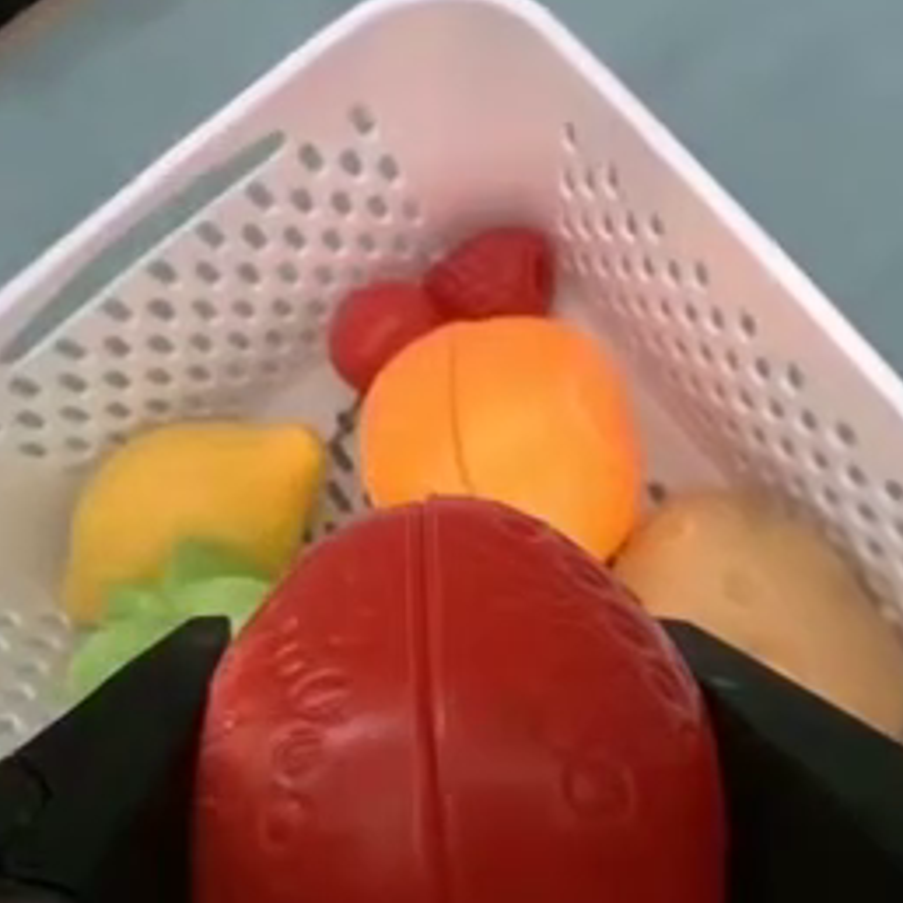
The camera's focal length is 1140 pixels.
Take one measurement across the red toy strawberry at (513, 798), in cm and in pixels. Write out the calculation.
Real span ~ 3.7 cm
Endpoints: (197, 798), (726, 798)
Apparent span = 726 - 197 = 529 px
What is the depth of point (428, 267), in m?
0.246
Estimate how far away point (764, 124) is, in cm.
24.0
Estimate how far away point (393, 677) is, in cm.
7.6
